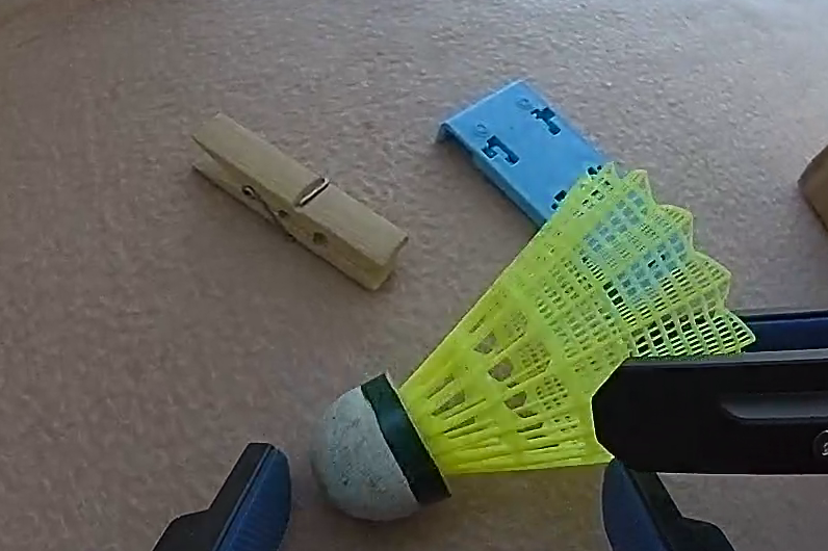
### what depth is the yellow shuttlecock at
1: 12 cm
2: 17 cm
1: 12 cm

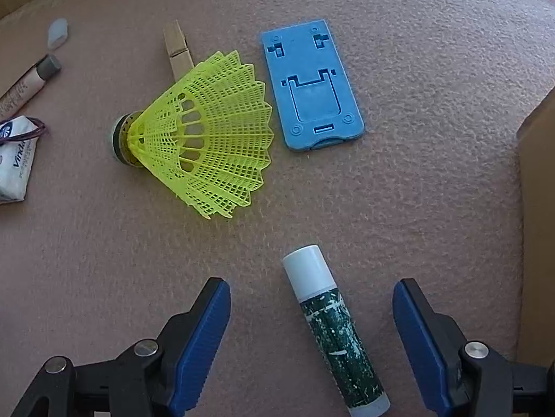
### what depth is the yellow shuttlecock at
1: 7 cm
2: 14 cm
2: 14 cm

